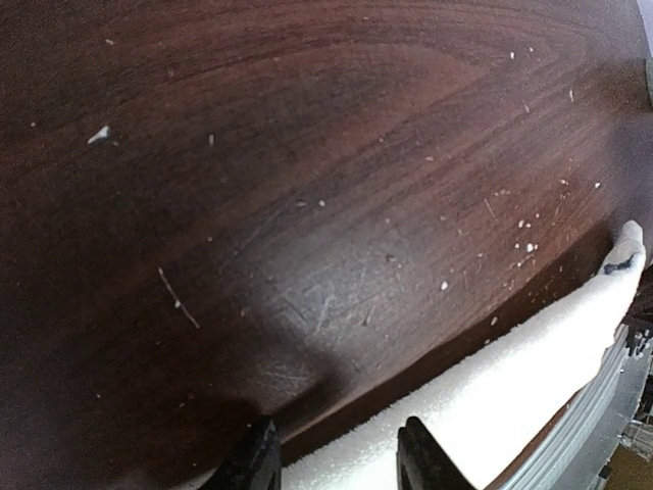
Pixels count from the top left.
- hey which is further back, the surface at (346, 254) or the surface at (408, 462)
- The surface at (346, 254)
- Say the depth of the surface at (243, 417).
- 9.2 cm
- I'd like the distance from the camera to the surface at (177, 387).
- 8.1 cm
- What's the range from the camera to the surface at (285, 400)?
- 9.8 cm
